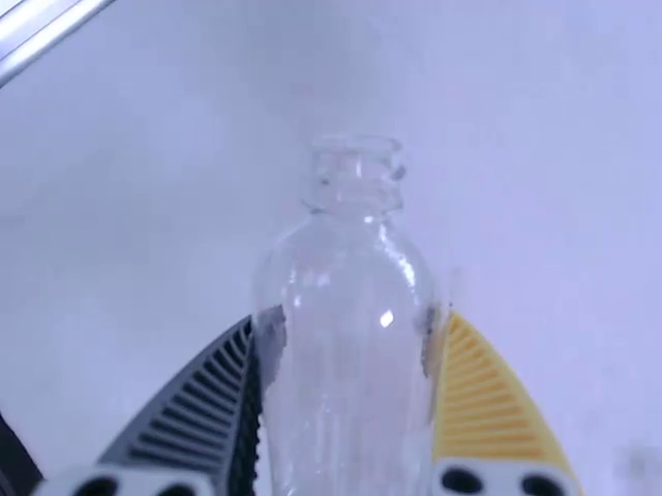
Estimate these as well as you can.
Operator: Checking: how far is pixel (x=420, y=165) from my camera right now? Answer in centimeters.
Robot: It's 23.8 centimeters away.
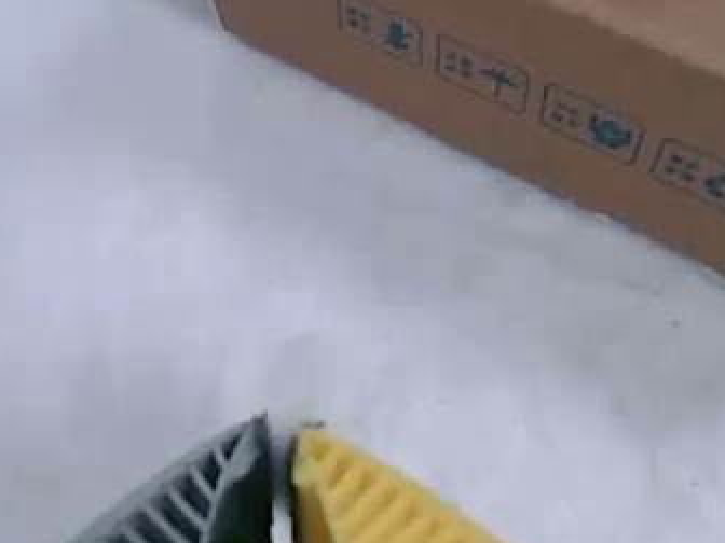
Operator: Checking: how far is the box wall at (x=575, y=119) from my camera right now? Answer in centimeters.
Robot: It's 16.9 centimeters away.
